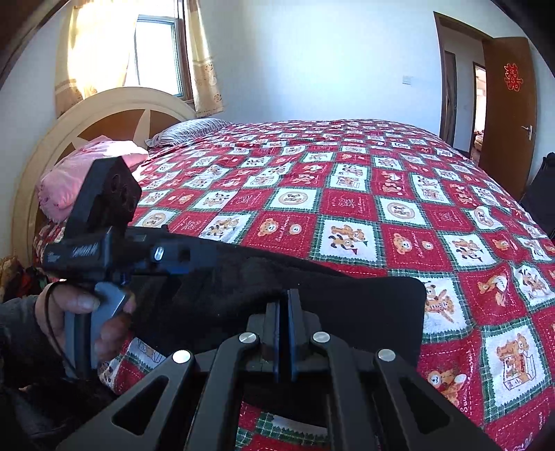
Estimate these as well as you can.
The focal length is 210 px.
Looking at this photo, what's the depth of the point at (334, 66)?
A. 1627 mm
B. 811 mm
A.
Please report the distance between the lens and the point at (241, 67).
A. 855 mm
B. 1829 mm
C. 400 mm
B.
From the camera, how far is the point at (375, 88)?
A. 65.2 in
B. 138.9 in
A.
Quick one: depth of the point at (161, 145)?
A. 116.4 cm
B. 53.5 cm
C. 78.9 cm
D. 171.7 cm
A.
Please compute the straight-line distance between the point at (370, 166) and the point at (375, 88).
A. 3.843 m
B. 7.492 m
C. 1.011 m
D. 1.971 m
D.
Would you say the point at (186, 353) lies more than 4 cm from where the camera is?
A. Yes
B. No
A.
